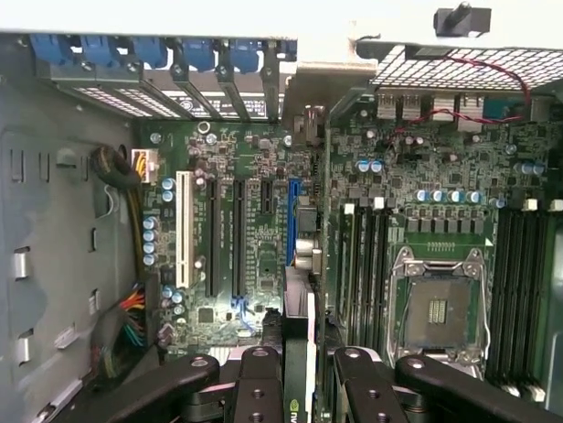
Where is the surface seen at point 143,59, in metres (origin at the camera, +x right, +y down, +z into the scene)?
(-0.059, -0.064, 0.152)

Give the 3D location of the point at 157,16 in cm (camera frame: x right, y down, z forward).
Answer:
(-4.1, -6.4, 11.8)

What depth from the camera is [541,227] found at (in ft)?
0.900

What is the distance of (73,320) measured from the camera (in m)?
0.198

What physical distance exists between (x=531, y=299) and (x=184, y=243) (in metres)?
0.274

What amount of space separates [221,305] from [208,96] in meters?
0.160

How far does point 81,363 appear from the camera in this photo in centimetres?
20.5

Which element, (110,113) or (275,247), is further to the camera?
(275,247)

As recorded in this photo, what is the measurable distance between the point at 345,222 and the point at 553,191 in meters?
0.164

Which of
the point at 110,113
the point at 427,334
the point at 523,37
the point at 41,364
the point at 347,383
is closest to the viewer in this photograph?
the point at 347,383

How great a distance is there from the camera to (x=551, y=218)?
0.899 feet

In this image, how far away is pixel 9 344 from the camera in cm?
15.1

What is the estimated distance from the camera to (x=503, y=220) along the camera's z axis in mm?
274

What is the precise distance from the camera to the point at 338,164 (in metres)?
0.273

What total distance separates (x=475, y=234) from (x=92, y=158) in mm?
275

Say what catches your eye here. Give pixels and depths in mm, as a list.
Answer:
- gpu (300, 355): 124 mm
- motherboard (430, 217): 276 mm
- bare CPU socket (440, 306): 281 mm

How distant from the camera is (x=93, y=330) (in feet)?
0.711

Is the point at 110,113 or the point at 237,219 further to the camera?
the point at 237,219
